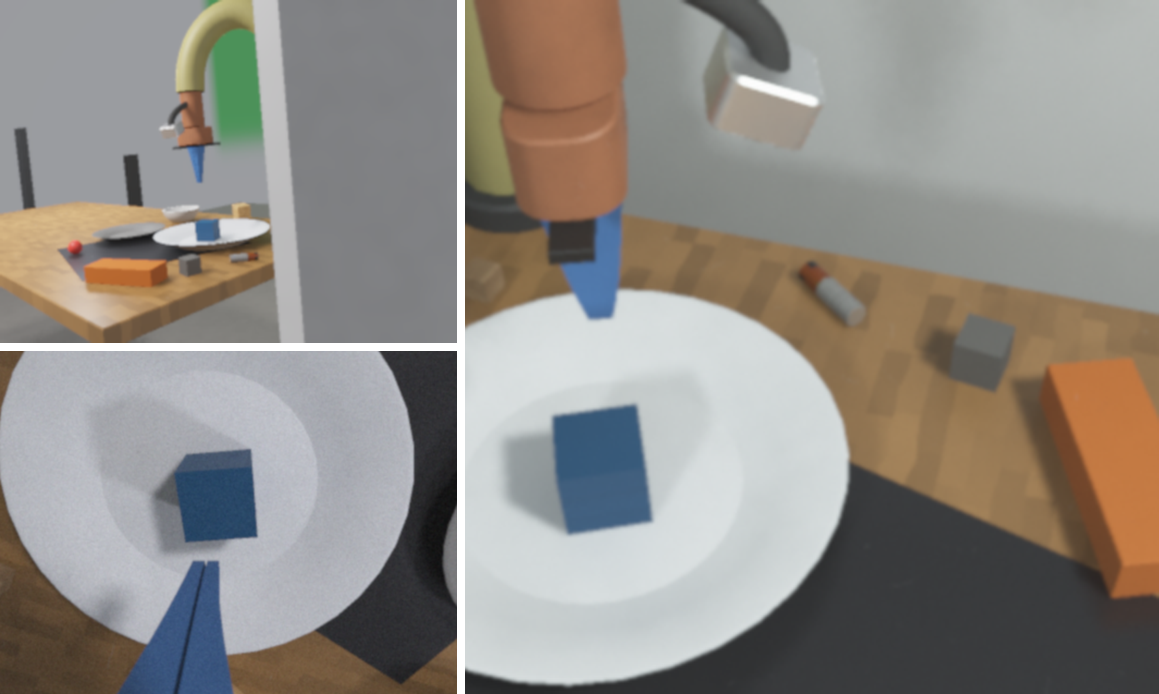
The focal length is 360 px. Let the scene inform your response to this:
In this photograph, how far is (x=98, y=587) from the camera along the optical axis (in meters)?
0.264

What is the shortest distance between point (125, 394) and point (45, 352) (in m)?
0.046

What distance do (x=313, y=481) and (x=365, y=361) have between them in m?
0.079

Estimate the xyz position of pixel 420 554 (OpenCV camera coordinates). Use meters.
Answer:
(0.140, 0.023, 0.261)

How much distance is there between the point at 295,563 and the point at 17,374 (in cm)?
20.6

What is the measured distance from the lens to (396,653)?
299 mm

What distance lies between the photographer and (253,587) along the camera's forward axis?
270 mm

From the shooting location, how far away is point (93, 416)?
224 millimetres

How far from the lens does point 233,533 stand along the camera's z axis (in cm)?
21.0

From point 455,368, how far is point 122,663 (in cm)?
32.8

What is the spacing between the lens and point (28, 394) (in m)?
0.207

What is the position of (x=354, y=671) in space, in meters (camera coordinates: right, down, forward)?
(0.107, 0.126, 0.310)

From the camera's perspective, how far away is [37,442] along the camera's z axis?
223 millimetres

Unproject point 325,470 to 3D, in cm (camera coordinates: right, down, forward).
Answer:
(6.3, -3.4, 23.3)

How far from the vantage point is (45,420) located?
21.8 centimetres

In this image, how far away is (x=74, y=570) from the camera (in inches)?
10.13

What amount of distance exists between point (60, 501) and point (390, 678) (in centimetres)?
29.6
